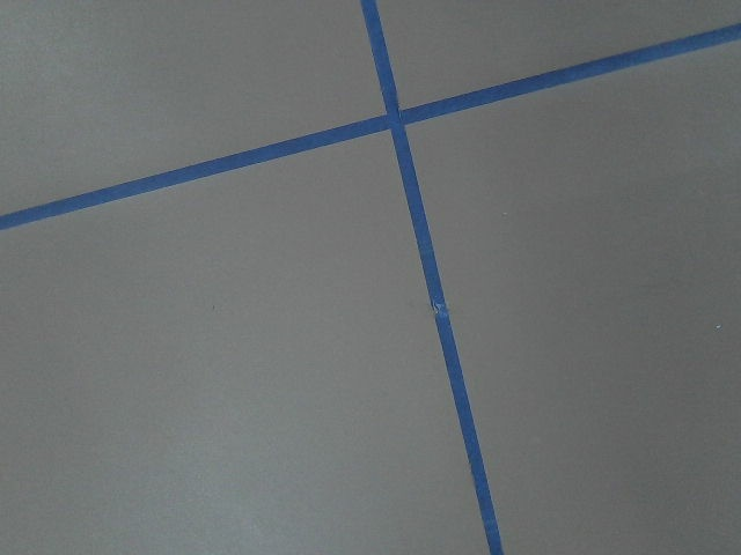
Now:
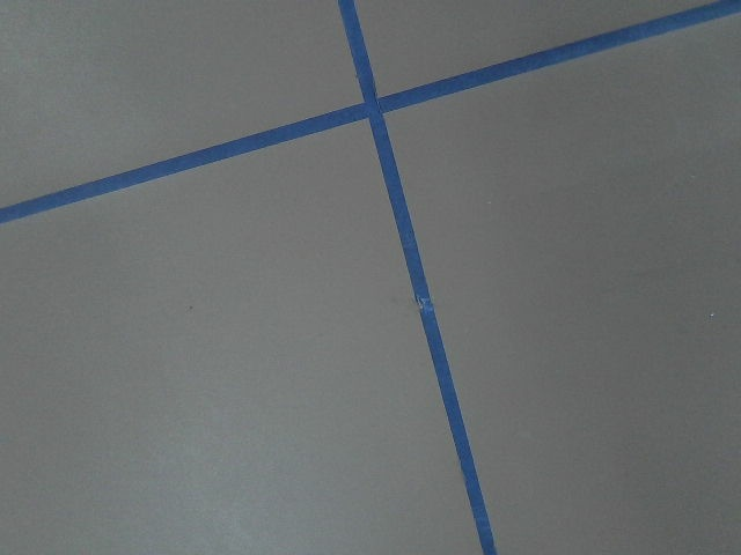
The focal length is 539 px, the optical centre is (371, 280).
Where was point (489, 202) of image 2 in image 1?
[504, 213]
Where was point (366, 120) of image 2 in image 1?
[388, 131]
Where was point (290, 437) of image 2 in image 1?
[305, 437]
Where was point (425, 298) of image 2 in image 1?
[440, 304]
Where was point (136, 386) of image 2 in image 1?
[157, 383]
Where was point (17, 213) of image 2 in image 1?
[49, 212]
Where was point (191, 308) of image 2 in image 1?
[214, 308]
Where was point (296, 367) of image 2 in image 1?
[314, 368]
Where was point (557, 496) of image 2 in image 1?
[565, 501]
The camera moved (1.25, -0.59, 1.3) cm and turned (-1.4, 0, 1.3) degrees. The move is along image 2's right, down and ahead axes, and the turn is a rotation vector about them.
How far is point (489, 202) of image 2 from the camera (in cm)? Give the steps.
Same point in image 1: (504, 213)
Lens distortion: small
Without the rotation = (504, 213) rotated by (1.4, 0, -1.3) degrees = (503, 197)
Shift in x = 503 - 489 = 14 px
Pixels from centre = 503 - 371 = 132 px
Depth = (focal length * move right - pixels from centre * move ahead) / shift = (539 * 1.25 - 132 * 1.3) / 14 = (673.75 - 171.6) / 14 = 502.15 / 14 = 35.9 cm
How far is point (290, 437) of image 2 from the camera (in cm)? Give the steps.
Same point in image 1: (305, 437)
Lens distortion: small
Without the rotation = (305, 437) rotated by (1.4, 0, -1.3) degrees = (309, 424)
Shift in x = 309 - 290 = 19 px
Pixels from centre = 309 - 371 = -62 px
Depth = (focal length * move right - pixels from centre * move ahead) / shift = (539 * 1.25 - (-62) * 1.3) / 19 = (673.75 - (-80.6)) / 19 = 754.35 / 19 = 39.7 cm
